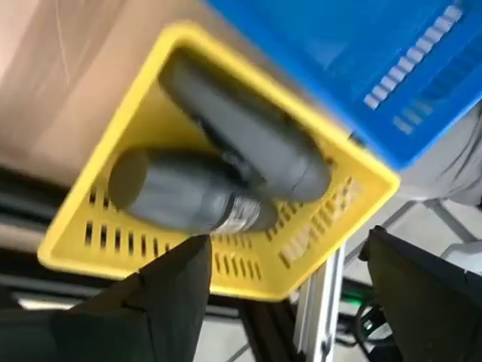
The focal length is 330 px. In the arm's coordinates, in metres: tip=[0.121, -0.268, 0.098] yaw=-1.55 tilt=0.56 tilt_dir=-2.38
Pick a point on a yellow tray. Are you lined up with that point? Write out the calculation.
Yellow tray: pixel (93, 236)
Spot straight below the gripper: (232, 149)
Gap right in the image ≈ -0.072 m
Gap up in the image ≈ -0.038 m
Image right, in the arm's axes = (cos(yaw), sin(yaw)) = (cos(-1.55), sin(-1.55)) = (0.021, -1.000)
Image up, in the arm's axes = (-sin(yaw), cos(yaw)) = (1.000, 0.021)
Move = gap right · image right + gap up · image up = -0.072 · (0.021, -1.000) + (-0.038) · (1.000, 0.021) = (-0.040, 0.071) m
Goal = tip + move = (0.121, -0.268) + (-0.040, 0.071) = (0.081, -0.197) m
Distance to move = √((-0.040)² + 0.071²) = 0.081 m
Lined up (within 0.02 m)? 0.081 ≥ 0.02, so no
